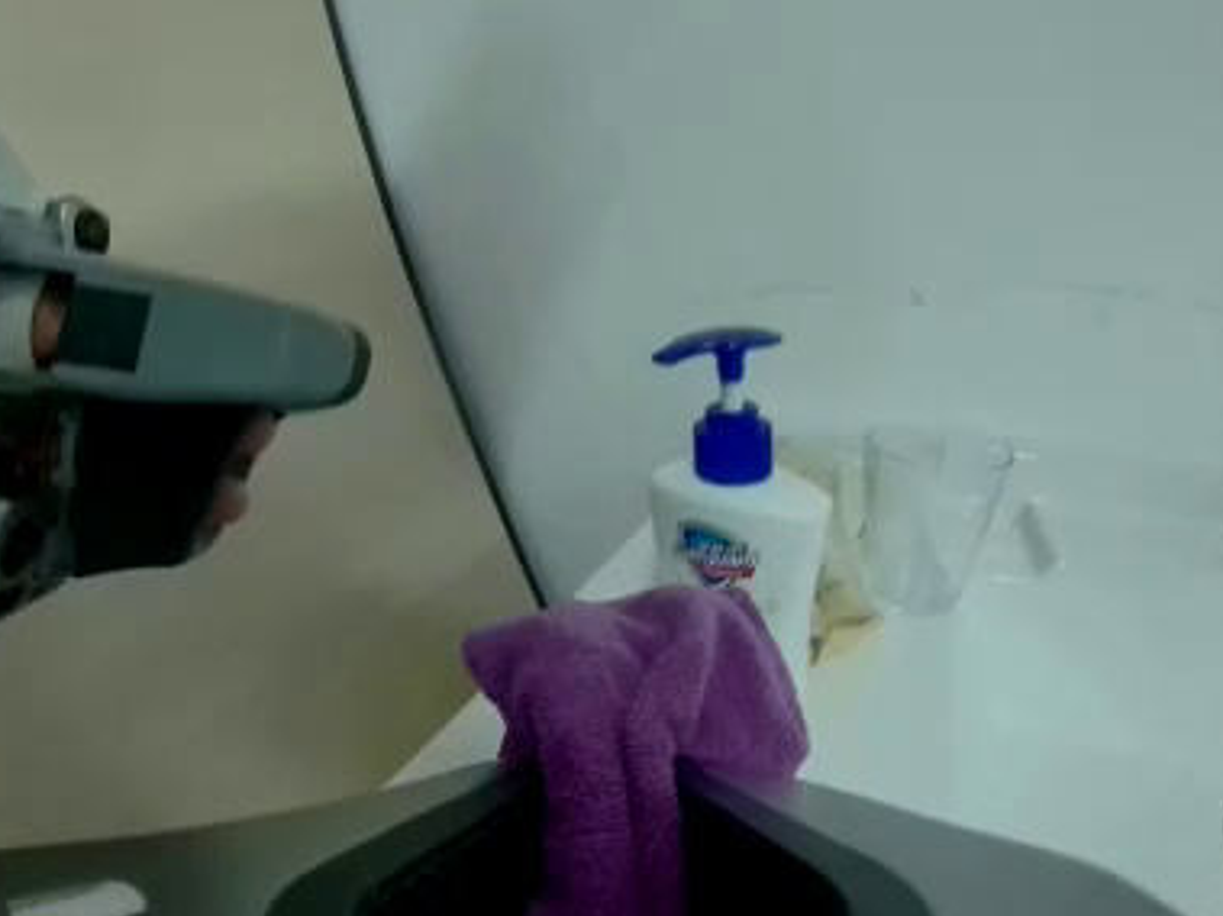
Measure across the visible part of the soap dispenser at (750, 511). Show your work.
Physical span ≈ 6.6 cm
Edge pixels: (653, 511), (827, 511)
Span in the image = 827 - 653 = 174 px
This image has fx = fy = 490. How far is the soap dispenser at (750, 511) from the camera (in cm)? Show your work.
Distance = focal length * physical span / span in the image = 490 * 6.6 / 174 = 18.6 cm
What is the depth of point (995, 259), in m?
0.286
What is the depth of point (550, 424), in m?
0.564
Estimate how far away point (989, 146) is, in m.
0.249
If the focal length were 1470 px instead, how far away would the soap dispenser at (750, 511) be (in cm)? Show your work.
Distance = focal length * physical span / span in the image = 1470 * 6.6 / 174 = 55.8 cm
